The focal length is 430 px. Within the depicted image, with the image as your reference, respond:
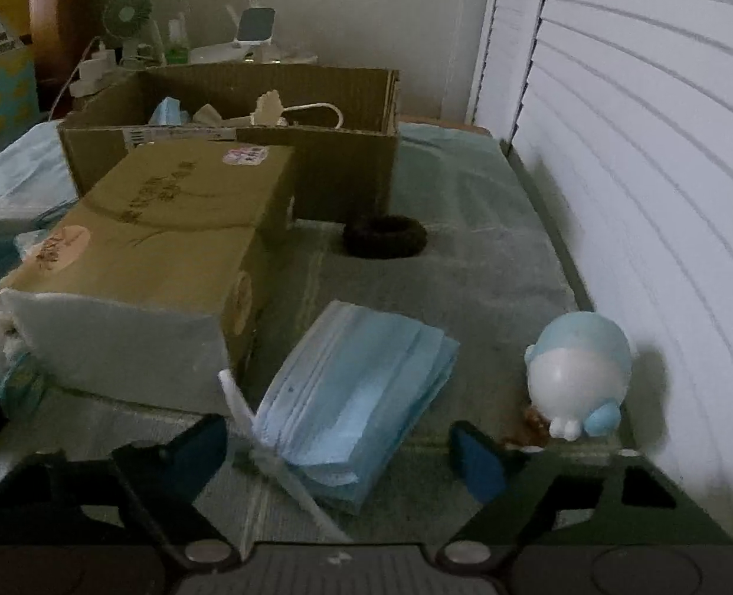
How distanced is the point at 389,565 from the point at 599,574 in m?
0.03

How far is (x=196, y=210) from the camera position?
0.537 ft

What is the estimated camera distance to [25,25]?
0.55m

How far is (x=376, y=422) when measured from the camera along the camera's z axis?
0.13 metres

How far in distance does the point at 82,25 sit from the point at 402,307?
100.2 cm

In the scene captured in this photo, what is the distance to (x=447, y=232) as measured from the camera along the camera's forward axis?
263 mm

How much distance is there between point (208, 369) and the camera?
0.464 ft

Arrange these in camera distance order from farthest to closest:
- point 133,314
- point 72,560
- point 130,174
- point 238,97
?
point 238,97, point 130,174, point 133,314, point 72,560

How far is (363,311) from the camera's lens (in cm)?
18.2

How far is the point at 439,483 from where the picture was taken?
0.15m

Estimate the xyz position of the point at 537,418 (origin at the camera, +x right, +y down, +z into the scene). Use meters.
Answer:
(0.071, 0.049, 0.166)

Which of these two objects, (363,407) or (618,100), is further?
(618,100)

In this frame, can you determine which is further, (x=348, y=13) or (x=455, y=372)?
(x=348, y=13)

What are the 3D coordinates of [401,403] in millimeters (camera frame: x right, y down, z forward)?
(12, 36, 146)

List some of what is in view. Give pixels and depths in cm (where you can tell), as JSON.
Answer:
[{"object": "dark scrunchie", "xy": [383, 237], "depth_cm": 23.3}, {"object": "open cardboard box", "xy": [229, 125]}]

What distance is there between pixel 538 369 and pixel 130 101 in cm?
35.9

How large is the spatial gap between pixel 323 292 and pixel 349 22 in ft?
2.72

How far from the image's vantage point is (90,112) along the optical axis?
0.25 meters
